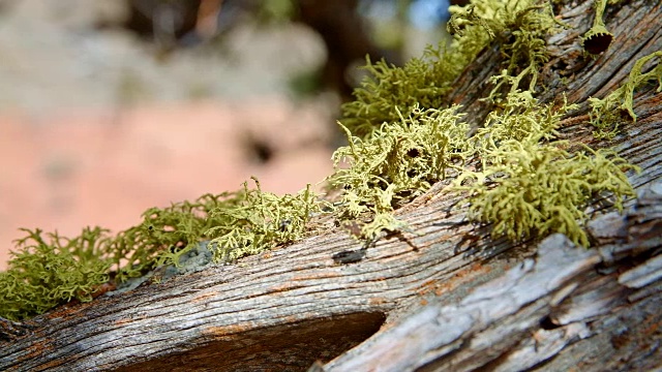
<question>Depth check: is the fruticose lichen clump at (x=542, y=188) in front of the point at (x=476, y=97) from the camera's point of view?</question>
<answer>Yes</answer>
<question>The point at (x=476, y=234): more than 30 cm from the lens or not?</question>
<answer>No</answer>
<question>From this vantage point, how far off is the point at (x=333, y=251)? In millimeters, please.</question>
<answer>Around 253 mm</answer>
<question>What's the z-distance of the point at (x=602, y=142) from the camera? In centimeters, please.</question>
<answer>Around 25.2 cm</answer>
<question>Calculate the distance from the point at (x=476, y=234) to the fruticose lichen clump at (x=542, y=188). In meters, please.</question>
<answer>Around 0.023 m</answer>
